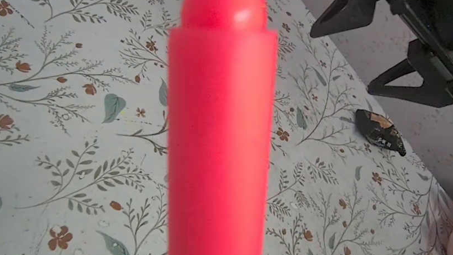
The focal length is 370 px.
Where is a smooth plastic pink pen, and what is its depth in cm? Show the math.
Pixel: (222, 44)
Edge pixels: (169, 141), (270, 144)
Apparent size = √((270 - 169)² + (144 - 141)²) = 101 px
Real size ≈ 1.5 cm
Distance from the camera = focal length · real size / apparent size = 370 · 1.5 / 101 = 5.5 cm
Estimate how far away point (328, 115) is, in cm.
52.2
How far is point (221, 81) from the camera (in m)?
0.052
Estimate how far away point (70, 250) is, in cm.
26.3
